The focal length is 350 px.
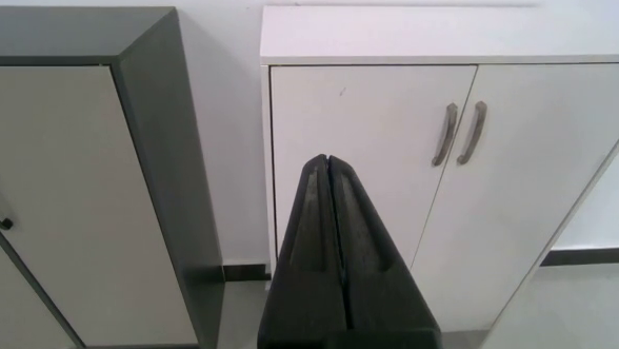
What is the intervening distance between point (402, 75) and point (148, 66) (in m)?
0.33

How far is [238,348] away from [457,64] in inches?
33.17

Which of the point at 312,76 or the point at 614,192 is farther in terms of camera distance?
the point at 614,192

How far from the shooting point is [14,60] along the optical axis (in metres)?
0.36

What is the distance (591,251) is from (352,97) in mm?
1164

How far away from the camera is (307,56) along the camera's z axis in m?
0.39

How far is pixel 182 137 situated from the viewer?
23.97 inches

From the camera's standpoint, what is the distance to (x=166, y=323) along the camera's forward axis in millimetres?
684

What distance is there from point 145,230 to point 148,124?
16.8 cm

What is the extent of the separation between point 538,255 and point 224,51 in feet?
2.26

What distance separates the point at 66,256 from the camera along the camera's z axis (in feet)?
1.79

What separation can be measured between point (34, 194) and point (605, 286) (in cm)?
144.0

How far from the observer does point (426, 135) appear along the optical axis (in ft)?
1.52

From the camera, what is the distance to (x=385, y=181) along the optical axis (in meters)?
0.51

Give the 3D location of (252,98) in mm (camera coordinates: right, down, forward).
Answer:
(-117, -154, 707)

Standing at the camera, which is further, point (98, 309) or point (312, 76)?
point (98, 309)

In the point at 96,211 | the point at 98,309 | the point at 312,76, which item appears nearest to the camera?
the point at 312,76

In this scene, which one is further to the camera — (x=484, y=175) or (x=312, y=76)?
(x=484, y=175)

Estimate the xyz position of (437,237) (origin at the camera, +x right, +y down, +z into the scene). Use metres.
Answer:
(0.216, 0.107, 0.593)

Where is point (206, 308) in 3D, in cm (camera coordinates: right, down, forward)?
(-23.6, 30.6, 78.3)

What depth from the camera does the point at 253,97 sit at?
70.3 centimetres

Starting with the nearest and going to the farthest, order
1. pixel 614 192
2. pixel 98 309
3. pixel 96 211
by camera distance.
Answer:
pixel 96 211 < pixel 98 309 < pixel 614 192

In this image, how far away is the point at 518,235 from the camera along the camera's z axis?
1.989ft
